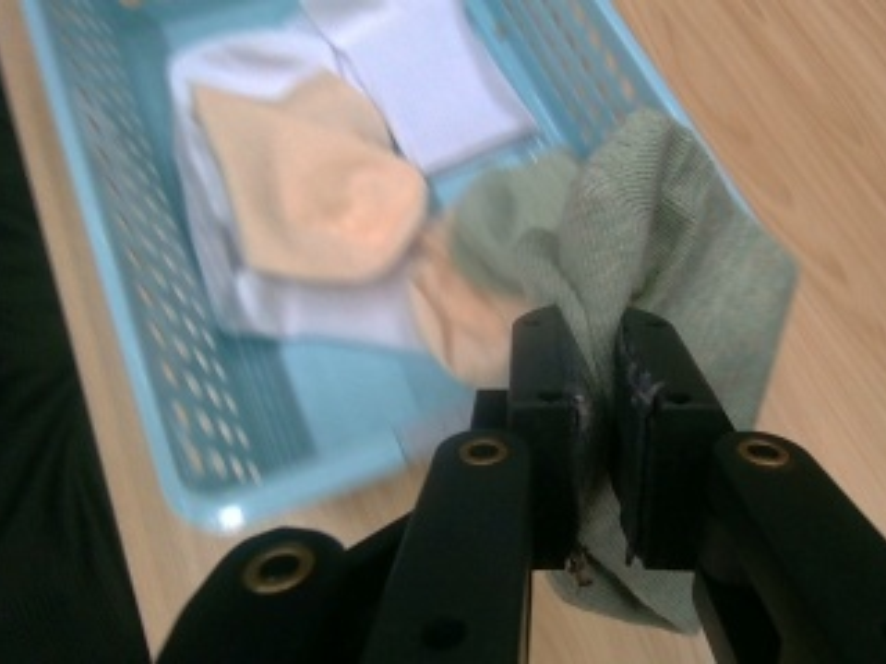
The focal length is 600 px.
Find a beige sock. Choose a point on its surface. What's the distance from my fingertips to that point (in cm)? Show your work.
Where the fingertips would meet: at (575, 366), depth ≈ 11.2 cm
Beige sock: at (328, 195), depth ≈ 27.6 cm
Forward = object depth − fingertip depth = 27.6 − 11.2 = 16.4 cm
Right of the fingertips ≈ -10.1 cm
Down from the fingertips ≈ -6.9 cm
Straight-line distance = √(forward² + right² + down²) = √(16.4² + (-10.1)² + (-6.9)²) = 20.5 cm
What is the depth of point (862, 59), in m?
0.368
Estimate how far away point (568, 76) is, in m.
0.295
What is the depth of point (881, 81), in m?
0.363
